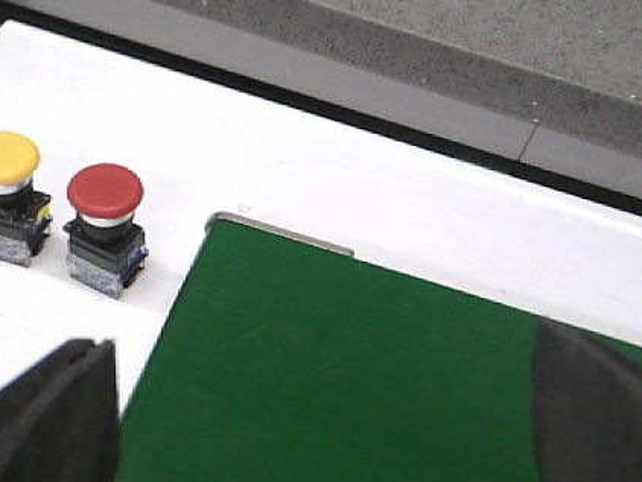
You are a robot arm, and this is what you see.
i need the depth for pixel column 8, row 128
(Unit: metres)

0.508m

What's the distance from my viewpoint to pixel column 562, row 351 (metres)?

0.112m

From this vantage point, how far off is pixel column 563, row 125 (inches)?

20.7in

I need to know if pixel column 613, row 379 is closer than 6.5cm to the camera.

no

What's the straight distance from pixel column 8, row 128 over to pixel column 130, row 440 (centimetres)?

28.4cm

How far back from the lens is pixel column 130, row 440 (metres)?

0.315m

